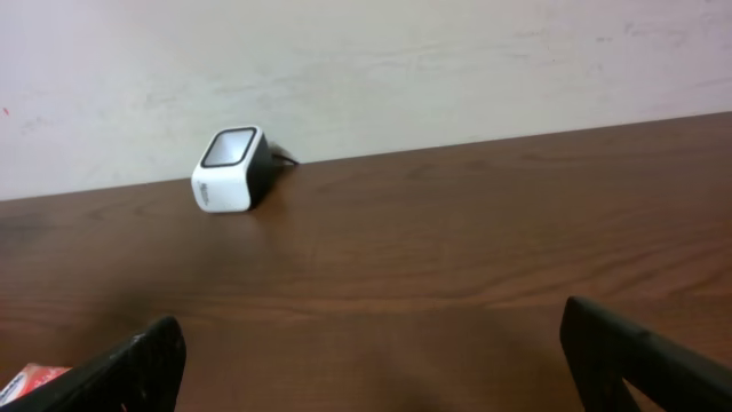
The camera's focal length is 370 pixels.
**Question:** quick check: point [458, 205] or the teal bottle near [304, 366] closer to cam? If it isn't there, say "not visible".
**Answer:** not visible

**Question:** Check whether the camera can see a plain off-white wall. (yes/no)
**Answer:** yes

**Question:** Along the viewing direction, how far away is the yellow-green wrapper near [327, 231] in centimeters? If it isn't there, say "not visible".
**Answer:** not visible

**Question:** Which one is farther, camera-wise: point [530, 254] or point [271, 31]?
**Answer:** Point [271, 31] sits farther back.

